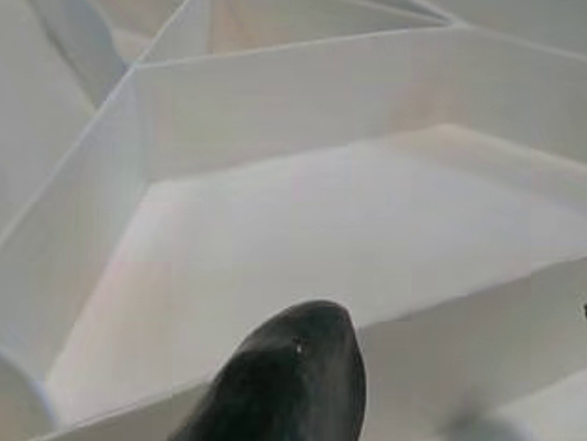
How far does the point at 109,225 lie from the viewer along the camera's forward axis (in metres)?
0.177

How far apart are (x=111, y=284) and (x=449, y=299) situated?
0.074 meters

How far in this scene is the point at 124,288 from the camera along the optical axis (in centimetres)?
16.6

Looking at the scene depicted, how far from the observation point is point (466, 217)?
193 millimetres

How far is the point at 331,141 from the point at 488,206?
0.051 metres

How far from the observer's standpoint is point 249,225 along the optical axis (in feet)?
0.618

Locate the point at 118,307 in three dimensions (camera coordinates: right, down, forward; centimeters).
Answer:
(-3.5, 1.8, 16.0)

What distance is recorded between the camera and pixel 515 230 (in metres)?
0.188

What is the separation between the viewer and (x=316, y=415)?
0.244 feet

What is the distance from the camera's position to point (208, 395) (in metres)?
0.078

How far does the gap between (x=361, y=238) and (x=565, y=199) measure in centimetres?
5.9

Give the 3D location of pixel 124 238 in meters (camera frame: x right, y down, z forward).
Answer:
(-0.038, 0.004, 0.181)

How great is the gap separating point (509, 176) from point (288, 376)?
0.490 feet

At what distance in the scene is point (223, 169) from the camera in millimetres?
209

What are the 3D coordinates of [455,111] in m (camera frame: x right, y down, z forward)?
(0.049, -0.033, 0.228)

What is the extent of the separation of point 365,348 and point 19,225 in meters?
0.062

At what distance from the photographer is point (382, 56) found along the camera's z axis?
0.214 meters
